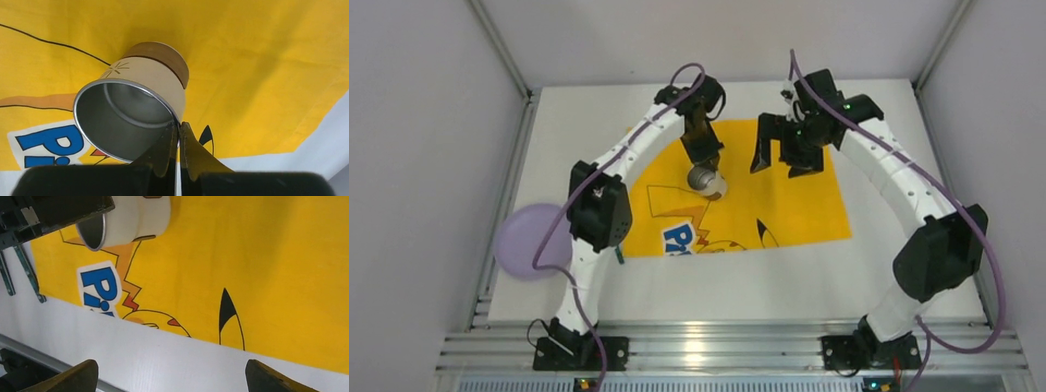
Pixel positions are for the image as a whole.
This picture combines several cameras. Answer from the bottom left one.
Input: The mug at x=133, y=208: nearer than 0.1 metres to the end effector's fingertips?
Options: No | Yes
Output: No
